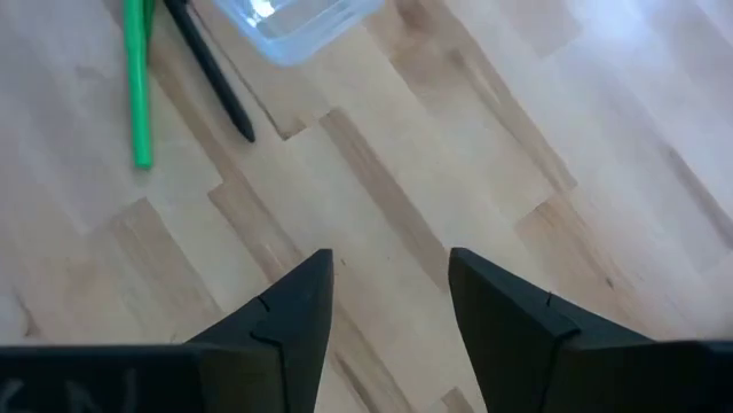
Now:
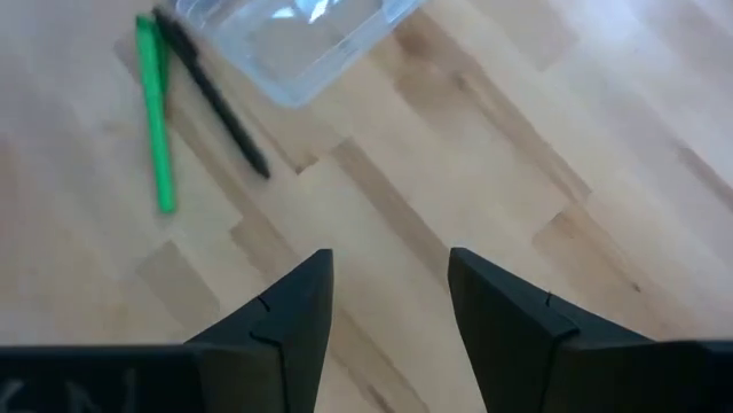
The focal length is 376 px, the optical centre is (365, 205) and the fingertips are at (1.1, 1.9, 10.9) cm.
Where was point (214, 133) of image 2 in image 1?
[198, 90]
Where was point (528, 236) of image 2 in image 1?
[511, 223]
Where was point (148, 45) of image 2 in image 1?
out of view
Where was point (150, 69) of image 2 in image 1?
[133, 13]
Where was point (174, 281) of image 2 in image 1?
[146, 242]
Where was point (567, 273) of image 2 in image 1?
[544, 261]
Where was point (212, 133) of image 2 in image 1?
[196, 89]
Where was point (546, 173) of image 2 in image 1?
[535, 162]
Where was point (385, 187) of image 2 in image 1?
[373, 163]
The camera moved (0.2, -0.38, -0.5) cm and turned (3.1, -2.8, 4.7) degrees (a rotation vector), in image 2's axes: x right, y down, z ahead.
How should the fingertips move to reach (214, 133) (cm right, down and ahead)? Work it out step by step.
In image 1: (198, 90)
Lens distortion: small
With the camera's turn undone = (198, 90) rotated by (-3.1, 2.8, -4.7) degrees = (214, 127)
Parallax in y = 127 − 133 = -6 px, too small to triangulate
Estimated depth ≈ 24.9 cm
Right of the camera = (x − centre x) × depth / focal length = (214 − 365) × 24.9 / 376 = -10.0 cm
Down from the camera = (y − centre y) × depth / focal length = (133 − 205) × 24.9 / 376 = -4.8 cm
From the fingertips = (right, down, depth) − fingertips = (-10.0, -4.8, 24.9) − (1.1, 1.9, 10.9) = (-11.1, -6.7, 14.0) cm
Would the fingertips close on that exact spot? no
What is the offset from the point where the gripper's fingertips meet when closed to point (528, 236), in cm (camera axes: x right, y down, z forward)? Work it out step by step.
In image 1: (511, 223)
Lens distortion: small
With the camera's turn undone = (511, 223) rotated by (-3.1, 2.8, -4.7) degrees = (535, 231)
Parallax in x = 535 − 528 = 7 px, too small to triangulate
Estimated depth ≈ 24.1 cm
Right of the camera ≈ 10.6 cm
Down from the camera ≈ 2.0 cm
From the fingertips = (right, down, depth) − fingertips = (10.6, 2.0, 24.1) − (1.1, 1.9, 10.9) = (9.5, 0.1, 13.2) cm
Would the fingertips close on that exact spot? no
